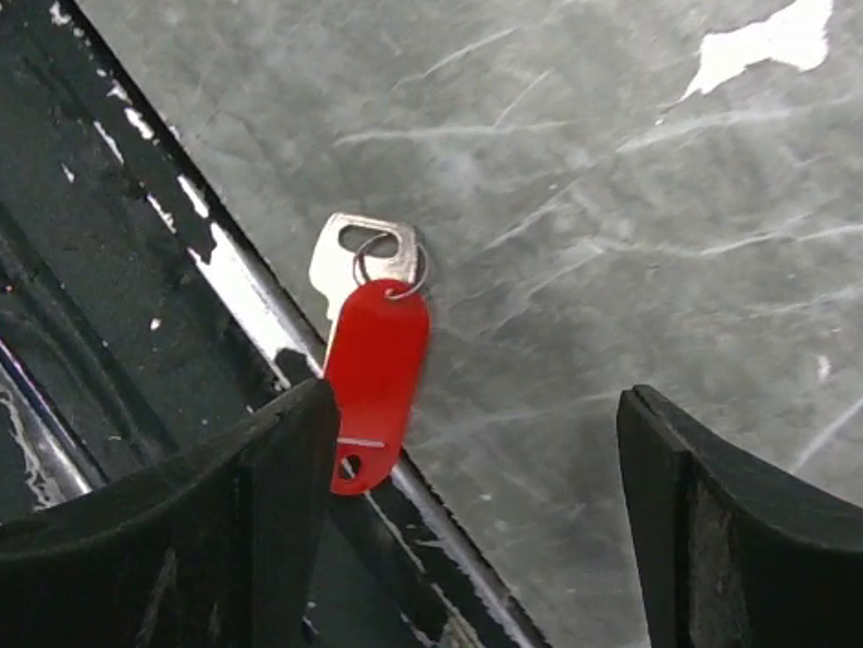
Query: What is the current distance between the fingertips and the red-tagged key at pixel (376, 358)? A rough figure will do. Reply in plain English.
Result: Straight-line range from the fingertips to the red-tagged key at pixel (376, 358): 3 cm.
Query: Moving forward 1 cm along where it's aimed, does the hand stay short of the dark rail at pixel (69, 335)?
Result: yes
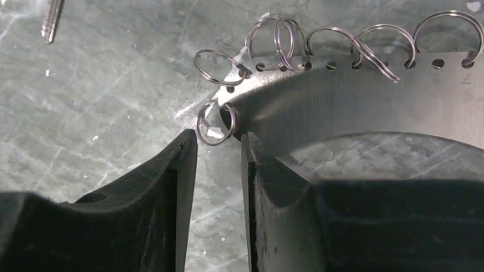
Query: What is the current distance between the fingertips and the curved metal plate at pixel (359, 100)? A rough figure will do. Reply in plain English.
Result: Straight-line range from the fingertips to the curved metal plate at pixel (359, 100): 6 cm.
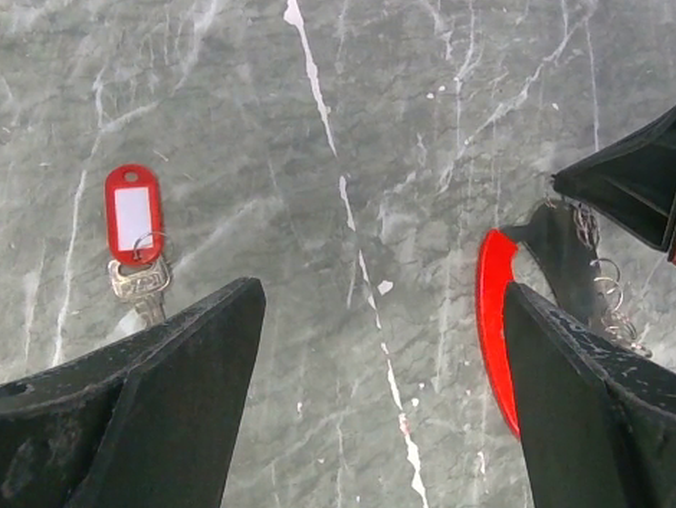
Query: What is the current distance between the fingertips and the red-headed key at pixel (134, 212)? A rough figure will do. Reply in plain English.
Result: Straight-line range from the fingertips to the red-headed key at pixel (134, 212): 16 cm.
